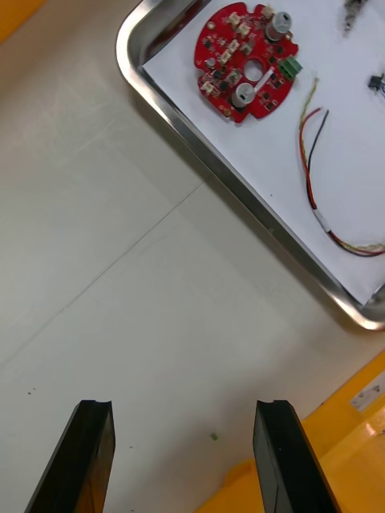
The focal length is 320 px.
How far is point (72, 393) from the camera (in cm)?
29.5
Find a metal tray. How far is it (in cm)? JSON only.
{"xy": [148, 27], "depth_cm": 26.4}
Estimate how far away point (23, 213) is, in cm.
27.9
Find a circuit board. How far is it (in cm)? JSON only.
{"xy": [224, 49], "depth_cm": 26.3}
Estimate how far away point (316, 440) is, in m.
0.276
